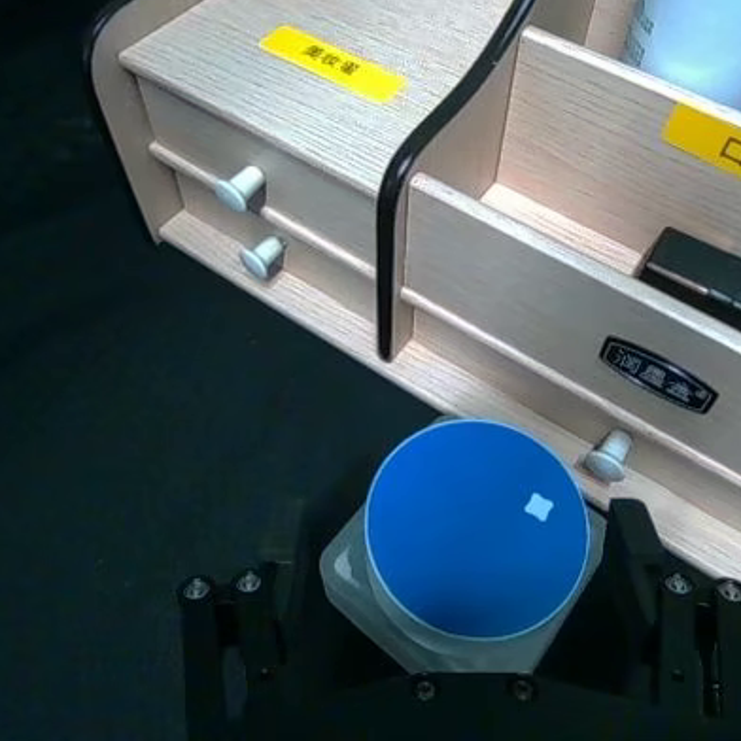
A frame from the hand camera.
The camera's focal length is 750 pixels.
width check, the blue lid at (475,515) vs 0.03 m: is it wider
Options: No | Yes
Yes
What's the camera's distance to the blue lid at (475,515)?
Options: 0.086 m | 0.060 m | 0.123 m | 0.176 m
0.176 m
